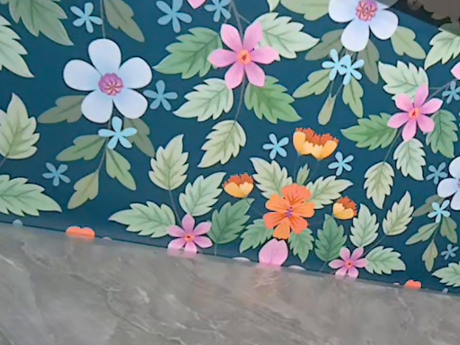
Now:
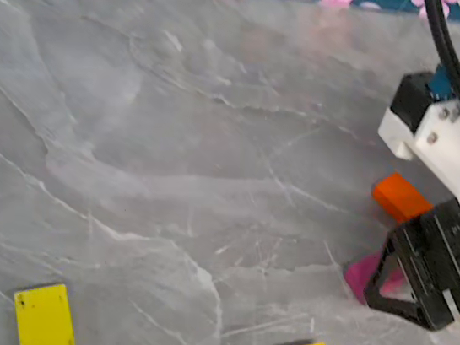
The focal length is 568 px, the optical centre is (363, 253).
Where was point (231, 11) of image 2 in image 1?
[188, 271]
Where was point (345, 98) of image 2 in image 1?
[276, 340]
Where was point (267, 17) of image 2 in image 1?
[216, 276]
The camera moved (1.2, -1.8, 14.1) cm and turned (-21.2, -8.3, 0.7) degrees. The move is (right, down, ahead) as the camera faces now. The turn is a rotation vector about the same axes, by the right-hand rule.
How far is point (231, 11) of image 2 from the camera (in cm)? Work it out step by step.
Same point in image 1: (188, 271)
Lens distortion: small, but non-square pixels can throw off triangulation
Depth by eye ≈ 55.9 cm
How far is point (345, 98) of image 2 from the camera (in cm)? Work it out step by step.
Same point in image 1: (276, 340)
Lens distortion: small, but non-square pixels can throw off triangulation
Depth by eye ≈ 54.5 cm
